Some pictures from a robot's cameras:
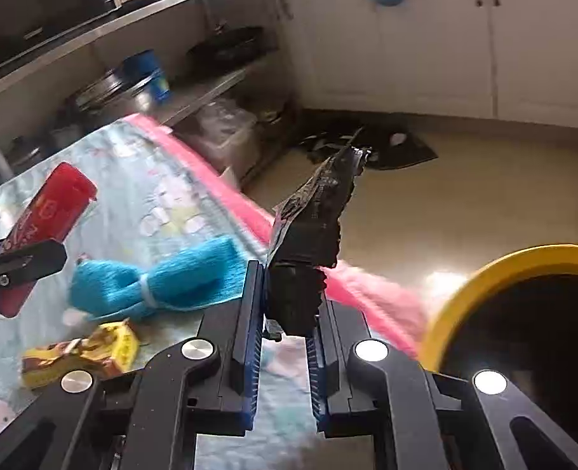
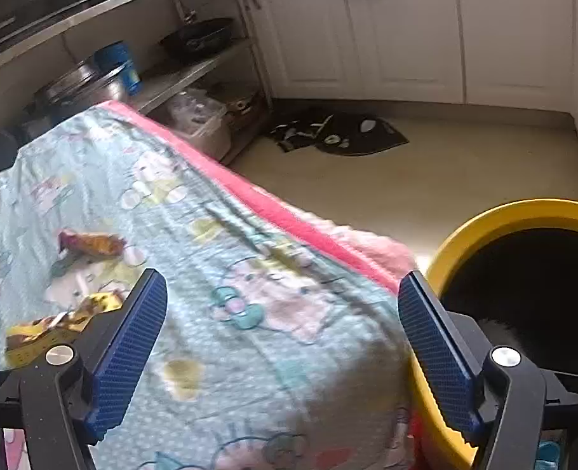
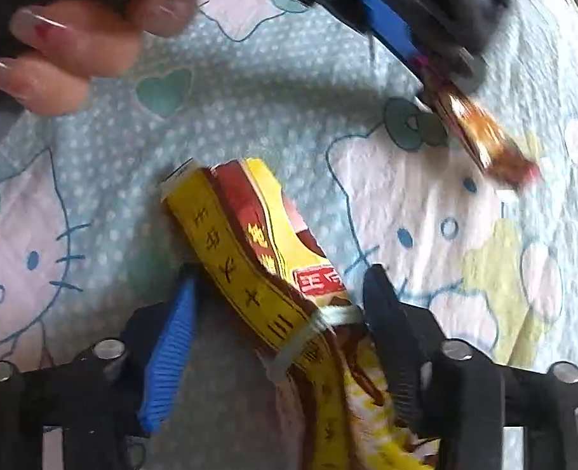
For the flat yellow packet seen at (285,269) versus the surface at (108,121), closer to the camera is the flat yellow packet seen at (285,269).
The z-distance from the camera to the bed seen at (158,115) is 0.152 meters.
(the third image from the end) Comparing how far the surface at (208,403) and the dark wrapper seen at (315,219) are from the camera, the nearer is the surface at (208,403).
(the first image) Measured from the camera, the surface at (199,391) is 0.073 meters away.
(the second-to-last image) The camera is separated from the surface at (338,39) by 1.332 meters.
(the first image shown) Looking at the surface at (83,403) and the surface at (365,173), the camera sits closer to the surface at (83,403).
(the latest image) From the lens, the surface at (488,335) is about 0.130 meters away.
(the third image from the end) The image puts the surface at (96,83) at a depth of 1.014 meters.
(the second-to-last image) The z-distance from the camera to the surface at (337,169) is 1.354 meters.
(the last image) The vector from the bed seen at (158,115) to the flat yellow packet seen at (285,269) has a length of 0.090 meters.
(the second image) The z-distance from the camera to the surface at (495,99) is 1.213 meters.
